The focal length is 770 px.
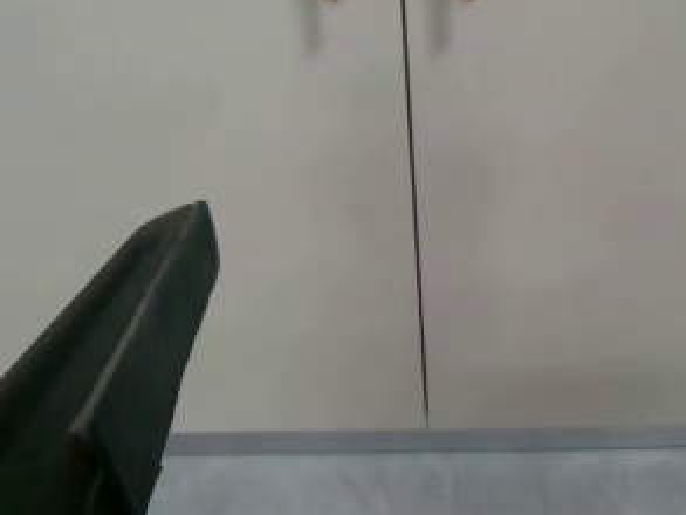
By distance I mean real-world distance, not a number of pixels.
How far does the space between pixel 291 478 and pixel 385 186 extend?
0.414 m

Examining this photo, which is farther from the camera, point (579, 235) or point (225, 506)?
point (225, 506)

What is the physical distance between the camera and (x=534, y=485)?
811 mm

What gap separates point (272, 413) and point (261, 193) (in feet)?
0.855

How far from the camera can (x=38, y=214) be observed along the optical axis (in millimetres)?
616

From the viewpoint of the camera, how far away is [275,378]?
0.723 metres

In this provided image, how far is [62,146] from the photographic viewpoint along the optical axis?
22.60 inches

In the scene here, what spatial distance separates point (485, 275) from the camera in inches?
24.48

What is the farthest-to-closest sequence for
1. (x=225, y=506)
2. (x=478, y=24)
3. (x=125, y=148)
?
(x=225, y=506) > (x=125, y=148) > (x=478, y=24)

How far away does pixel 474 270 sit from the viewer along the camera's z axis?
2.031 feet

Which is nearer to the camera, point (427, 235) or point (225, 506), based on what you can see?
point (427, 235)

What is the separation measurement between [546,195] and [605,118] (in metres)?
0.075

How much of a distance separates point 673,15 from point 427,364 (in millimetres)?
366

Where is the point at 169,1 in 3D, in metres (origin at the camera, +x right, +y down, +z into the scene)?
(-0.106, -0.159, 0.495)

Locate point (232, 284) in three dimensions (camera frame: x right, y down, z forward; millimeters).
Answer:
(-89, 22, 649)

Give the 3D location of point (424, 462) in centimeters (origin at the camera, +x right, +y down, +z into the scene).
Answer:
(9.1, 22.8, 84.8)

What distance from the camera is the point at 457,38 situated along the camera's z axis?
0.492 metres

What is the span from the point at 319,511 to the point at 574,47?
1.810 ft

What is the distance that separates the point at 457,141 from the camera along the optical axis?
54.3 cm

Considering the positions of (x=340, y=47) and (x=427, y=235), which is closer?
(x=340, y=47)

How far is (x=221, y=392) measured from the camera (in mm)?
740

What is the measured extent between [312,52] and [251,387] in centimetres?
34.5

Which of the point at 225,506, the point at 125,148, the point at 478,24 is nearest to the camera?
the point at 478,24
